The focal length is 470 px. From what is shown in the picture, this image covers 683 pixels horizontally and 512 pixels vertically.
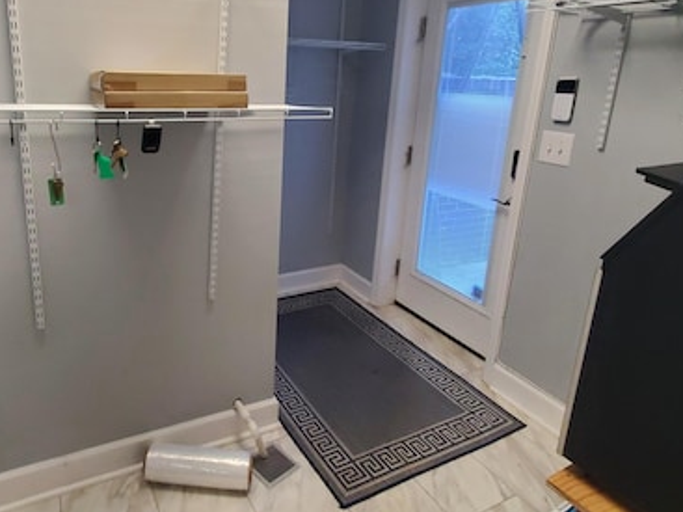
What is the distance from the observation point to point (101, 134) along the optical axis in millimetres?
1341

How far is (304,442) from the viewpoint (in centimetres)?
214

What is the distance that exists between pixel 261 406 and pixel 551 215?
4.94ft

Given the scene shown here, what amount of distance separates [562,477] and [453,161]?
184 centimetres

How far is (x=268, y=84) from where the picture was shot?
1593 mm

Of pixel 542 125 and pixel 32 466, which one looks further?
pixel 542 125

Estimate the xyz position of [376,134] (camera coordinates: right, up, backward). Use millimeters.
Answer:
(202, 790, -3010)

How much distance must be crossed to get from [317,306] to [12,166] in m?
2.25

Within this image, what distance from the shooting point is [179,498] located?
1.80 metres

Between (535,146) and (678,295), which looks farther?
(535,146)

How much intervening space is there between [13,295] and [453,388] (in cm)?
206

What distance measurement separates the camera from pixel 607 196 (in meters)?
2.04

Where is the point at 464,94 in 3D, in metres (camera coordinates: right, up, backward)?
(0.65, 0.91, -2.65)

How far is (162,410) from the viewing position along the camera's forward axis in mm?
1845

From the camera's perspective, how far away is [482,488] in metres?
2.07

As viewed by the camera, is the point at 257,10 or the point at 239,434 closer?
the point at 257,10

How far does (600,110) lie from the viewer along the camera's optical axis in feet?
6.52

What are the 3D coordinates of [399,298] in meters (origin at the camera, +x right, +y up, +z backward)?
(0.35, -0.26, -3.36)

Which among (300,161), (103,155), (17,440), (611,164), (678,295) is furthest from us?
(300,161)

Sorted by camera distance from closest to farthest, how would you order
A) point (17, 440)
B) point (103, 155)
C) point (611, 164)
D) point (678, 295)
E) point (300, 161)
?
point (678, 295)
point (103, 155)
point (17, 440)
point (611, 164)
point (300, 161)

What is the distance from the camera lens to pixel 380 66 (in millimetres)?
2873

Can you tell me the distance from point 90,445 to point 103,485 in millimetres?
162

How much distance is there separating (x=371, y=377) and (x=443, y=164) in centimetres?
127
